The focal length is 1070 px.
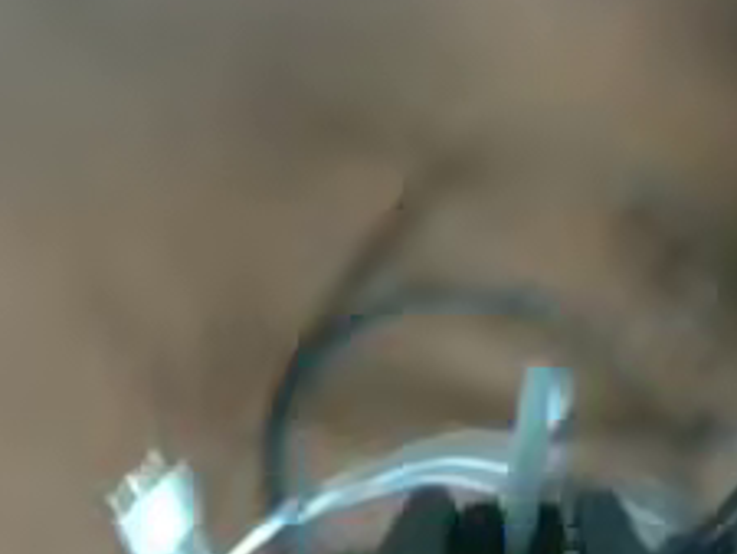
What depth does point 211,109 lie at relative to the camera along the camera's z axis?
460 mm

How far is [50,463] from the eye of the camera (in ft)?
1.371

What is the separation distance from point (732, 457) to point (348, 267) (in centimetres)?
17.1

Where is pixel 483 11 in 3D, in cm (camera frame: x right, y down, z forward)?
(5.3, -12.1, 47.6)

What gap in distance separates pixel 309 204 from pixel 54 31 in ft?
0.446

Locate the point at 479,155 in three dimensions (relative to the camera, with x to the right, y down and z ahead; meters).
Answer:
(0.049, -0.052, 0.455)

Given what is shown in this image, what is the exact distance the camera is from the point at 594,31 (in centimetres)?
47.3

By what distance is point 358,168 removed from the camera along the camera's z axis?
1.484 feet

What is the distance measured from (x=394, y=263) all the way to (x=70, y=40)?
171 mm

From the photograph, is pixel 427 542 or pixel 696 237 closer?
pixel 427 542

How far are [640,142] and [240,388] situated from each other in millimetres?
198

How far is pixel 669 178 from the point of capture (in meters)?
0.452

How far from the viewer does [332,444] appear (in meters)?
0.420

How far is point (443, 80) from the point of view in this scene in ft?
1.528

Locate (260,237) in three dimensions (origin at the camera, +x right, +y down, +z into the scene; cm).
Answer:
(-4.2, -1.7, 44.4)

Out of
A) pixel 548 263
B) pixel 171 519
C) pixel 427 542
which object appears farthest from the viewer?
pixel 548 263

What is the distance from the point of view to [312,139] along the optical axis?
45.6 cm

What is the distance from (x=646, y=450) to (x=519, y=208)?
0.112 m

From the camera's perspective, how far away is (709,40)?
472 mm

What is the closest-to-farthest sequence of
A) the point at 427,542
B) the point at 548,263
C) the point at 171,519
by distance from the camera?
the point at 427,542
the point at 171,519
the point at 548,263

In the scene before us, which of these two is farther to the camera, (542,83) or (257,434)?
(542,83)

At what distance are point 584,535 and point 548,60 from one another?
40.8cm
